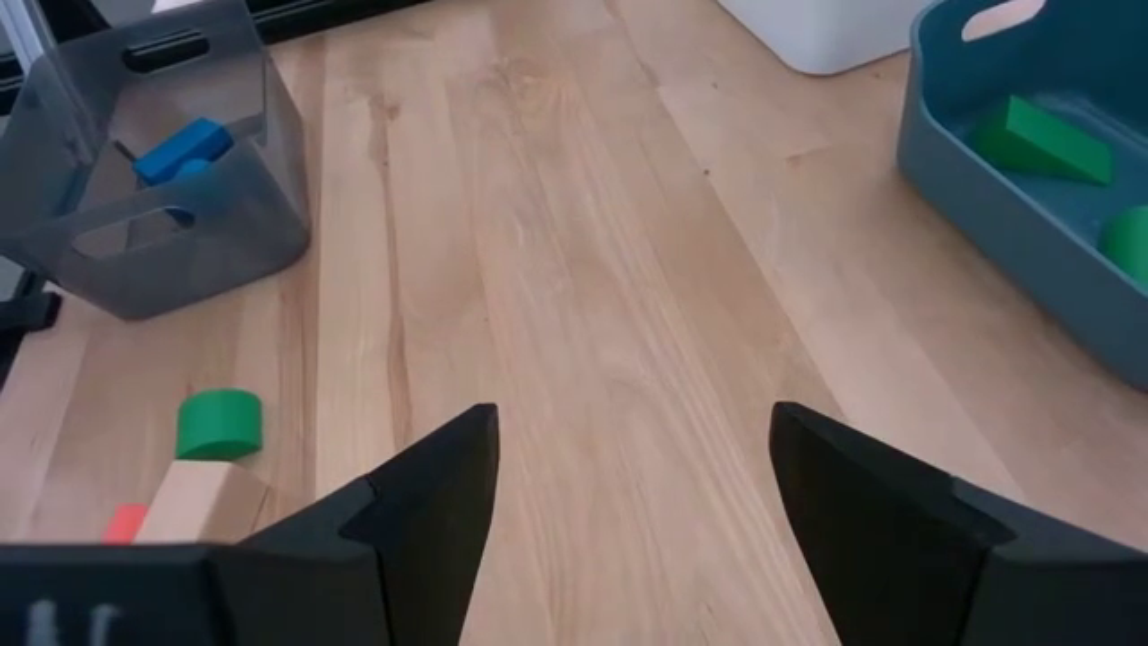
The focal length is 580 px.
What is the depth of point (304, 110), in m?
0.441
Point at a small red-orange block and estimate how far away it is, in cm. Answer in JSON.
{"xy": [130, 514], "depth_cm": 25.0}
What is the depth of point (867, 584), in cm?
7.6
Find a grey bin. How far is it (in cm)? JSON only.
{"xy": [146, 248], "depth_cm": 29.9}
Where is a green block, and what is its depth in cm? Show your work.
Pixel: (1026, 140)
Edge pixels: (986, 121), (1109, 183)
Apparent size = √((1109 − 986)² + (183 − 121)²) = 138 px
True size ≈ 6.5 cm
Distance = focal length × true size ÷ apparent size = 580 × 6.5 ÷ 138 = 27.3 cm
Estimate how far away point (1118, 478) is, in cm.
21.6
